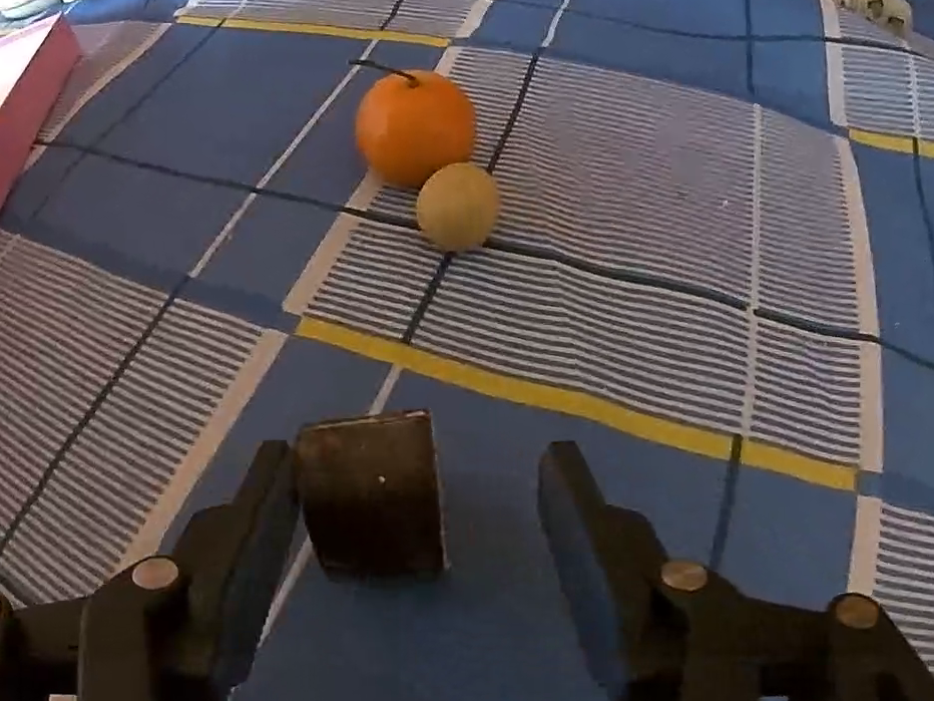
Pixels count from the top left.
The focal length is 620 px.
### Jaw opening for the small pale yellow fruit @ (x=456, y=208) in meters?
0.024 m

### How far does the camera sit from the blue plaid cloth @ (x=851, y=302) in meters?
0.160 m

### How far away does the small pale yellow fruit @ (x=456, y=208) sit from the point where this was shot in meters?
0.179 m

